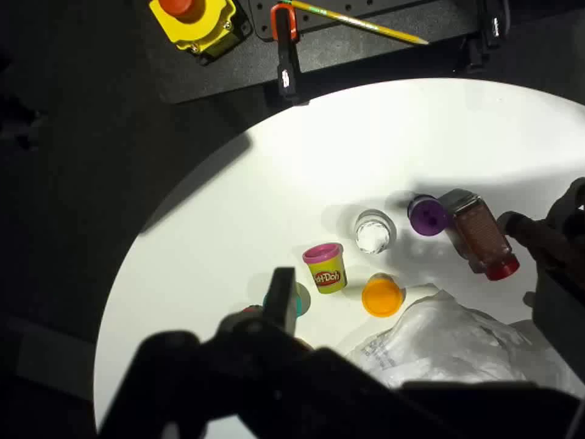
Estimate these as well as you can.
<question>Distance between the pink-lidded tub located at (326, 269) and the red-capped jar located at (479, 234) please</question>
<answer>about 19.5 cm</answer>
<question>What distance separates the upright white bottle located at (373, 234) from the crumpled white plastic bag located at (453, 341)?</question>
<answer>about 18.5 cm</answer>
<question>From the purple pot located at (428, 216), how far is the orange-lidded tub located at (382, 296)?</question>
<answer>about 11.5 cm</answer>
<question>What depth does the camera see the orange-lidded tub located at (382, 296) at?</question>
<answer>about 55.1 cm</answer>
